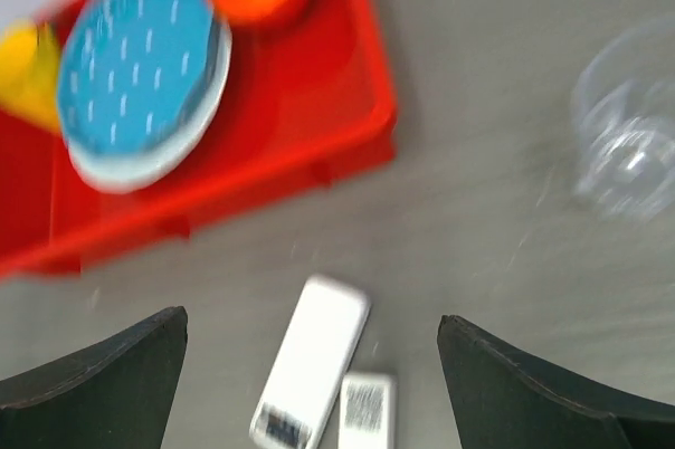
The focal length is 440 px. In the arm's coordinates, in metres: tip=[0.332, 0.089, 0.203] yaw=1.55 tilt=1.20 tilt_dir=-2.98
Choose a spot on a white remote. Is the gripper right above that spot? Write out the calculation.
White remote: at (325, 326)
Where the gripper would land: (425, 359)
Offset right in the picture: about -0.069 m
Offset up in the picture: about 0.025 m
Picture right, in the arm's axes = (cos(yaw), sin(yaw)) = (cos(1.55), sin(1.55)) = (0.021, 1.000)
Picture up, in the arm's axes = (-sin(yaw), cos(yaw)) = (-1.000, 0.021)
Move = offset right * picture right + offset up * picture up = -0.069 * (0.021, 1.000) + 0.025 * (-1.000, 0.021) = (-0.026, -0.068) m
Target = tip + move = (0.332, 0.089) + (-0.026, -0.068) = (0.306, 0.021) m
Distance to move = sqrt((-0.026)^2 + (-0.068)^2) = 0.073 m
Lined up (within 0.02 m)? 0.073 >= 0.02, so no
